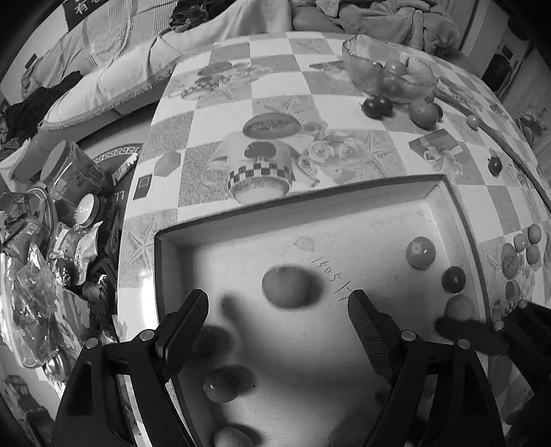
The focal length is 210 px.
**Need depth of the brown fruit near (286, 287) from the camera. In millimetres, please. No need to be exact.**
About 107 mm.

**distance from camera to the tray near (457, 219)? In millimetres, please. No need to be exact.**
About 115 mm.

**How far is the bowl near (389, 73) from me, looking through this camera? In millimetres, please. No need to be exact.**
About 146 mm.

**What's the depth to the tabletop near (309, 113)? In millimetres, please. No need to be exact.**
About 185 mm.

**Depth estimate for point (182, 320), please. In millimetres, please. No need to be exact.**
About 82 mm.

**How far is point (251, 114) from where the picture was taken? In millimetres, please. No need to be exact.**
About 188 mm.

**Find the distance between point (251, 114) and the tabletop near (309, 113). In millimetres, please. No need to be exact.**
About 59 mm.

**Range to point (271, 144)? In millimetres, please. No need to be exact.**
About 172 mm.

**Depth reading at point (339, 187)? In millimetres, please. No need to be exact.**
About 121 mm.

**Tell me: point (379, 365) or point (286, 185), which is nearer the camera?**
Point (379, 365).

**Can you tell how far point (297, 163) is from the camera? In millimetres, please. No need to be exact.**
About 165 mm.

